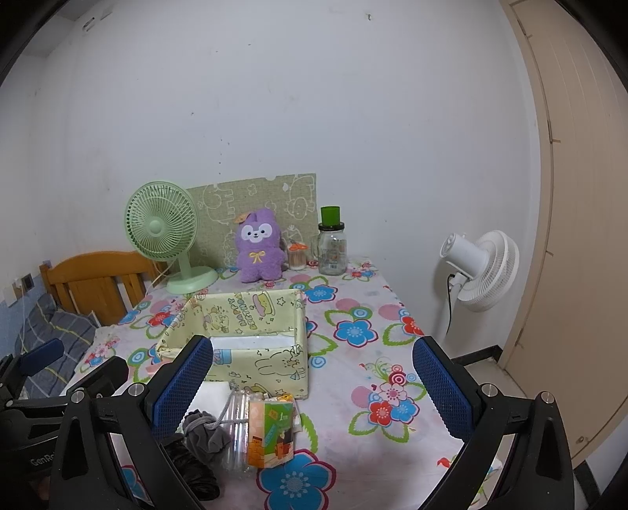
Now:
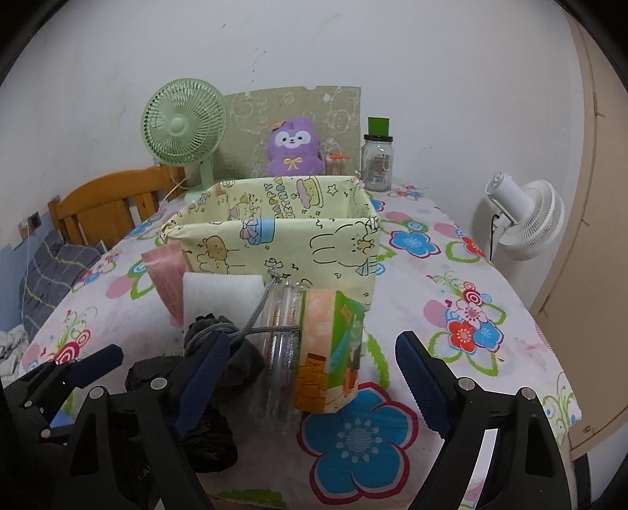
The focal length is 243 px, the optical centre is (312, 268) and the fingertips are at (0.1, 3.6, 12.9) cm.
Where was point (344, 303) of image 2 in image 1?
[270, 409]
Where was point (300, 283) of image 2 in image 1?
[254, 385]
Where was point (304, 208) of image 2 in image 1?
[260, 316]
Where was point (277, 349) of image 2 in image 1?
[238, 431]
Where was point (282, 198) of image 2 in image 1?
[243, 309]
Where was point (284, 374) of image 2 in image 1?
[243, 445]
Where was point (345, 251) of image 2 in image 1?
[280, 367]
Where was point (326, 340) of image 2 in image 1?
[261, 429]
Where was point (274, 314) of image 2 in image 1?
[235, 411]
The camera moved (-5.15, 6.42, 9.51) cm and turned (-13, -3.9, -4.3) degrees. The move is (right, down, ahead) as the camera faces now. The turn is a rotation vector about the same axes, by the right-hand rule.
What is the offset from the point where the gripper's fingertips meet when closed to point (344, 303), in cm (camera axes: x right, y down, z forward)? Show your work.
Match in image 1: (270, 409)
Lens distortion: too large to triangulate
Depth ≈ 13.6 cm
Right of the camera = (x - centre x) · depth / focal length = (344 - 312) · 13.6 / 243 = 1.8 cm
Down from the camera = (y - centre y) · depth / focal length = (303 - 268) · 13.6 / 243 = 2.0 cm
Offset = (right, down, depth) - fingertips = (1.8, 2.0, 13.6) - (0.1, 3.6, 12.9) = (1.7, -1.6, 0.7) cm
Would the fingertips close on that exact spot? maybe
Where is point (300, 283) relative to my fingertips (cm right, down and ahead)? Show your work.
Match in image 1: (254, 385)
Lens distortion: too large to triangulate
Depth ≈ 21.0 cm
Right of the camera = (x - centre x) · depth / focal length = (300 - 312) · 21.0 / 243 = -1.0 cm
Down from the camera = (y - centre y) · depth / focal length = (283 - 268) · 21.0 / 243 = 1.3 cm
Offset = (right, down, depth) - fingertips = (-1.0, 1.3, 21.0) - (0.1, 3.6, 12.9) = (-1.1, -2.3, 8.1) cm
Would the fingertips close on that exact spot? no
